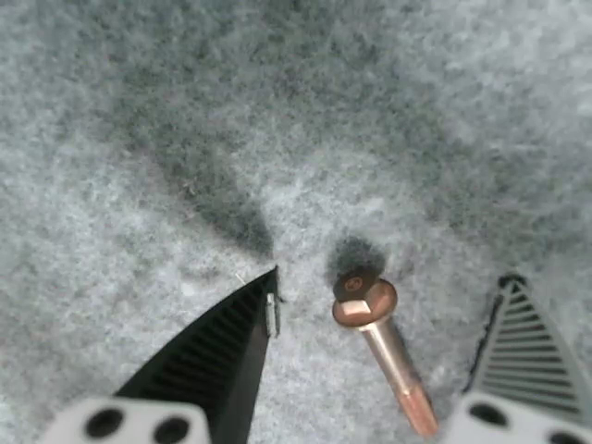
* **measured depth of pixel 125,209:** 12.7 centimeters
